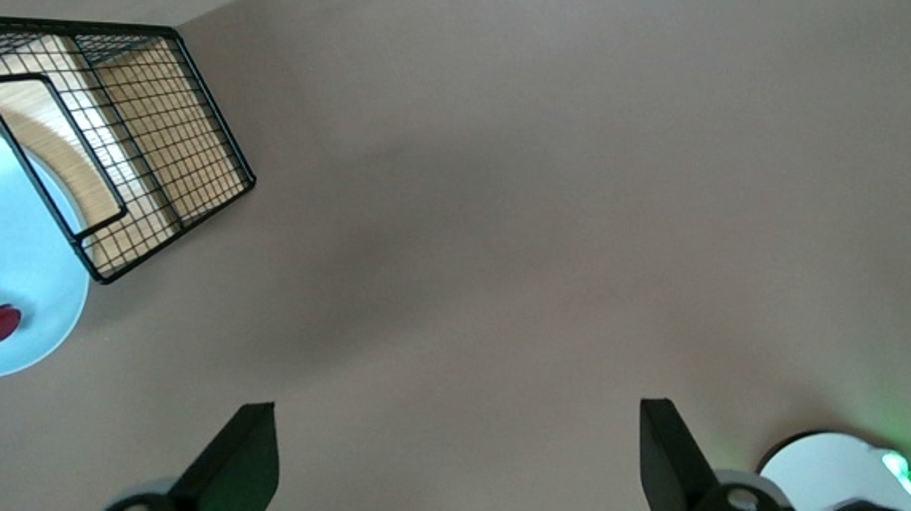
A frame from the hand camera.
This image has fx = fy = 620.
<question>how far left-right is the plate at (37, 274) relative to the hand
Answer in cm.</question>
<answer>left: 31.0</answer>
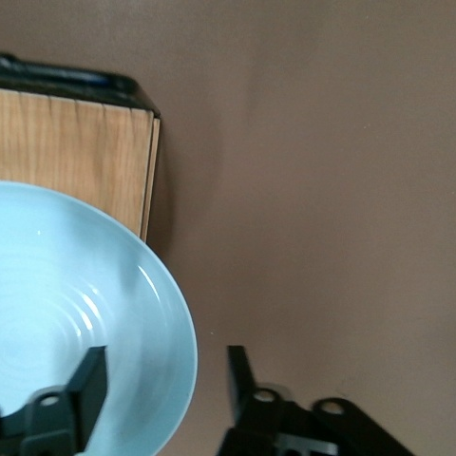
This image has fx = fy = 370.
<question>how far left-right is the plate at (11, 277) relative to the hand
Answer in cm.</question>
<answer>left: 8.0</answer>
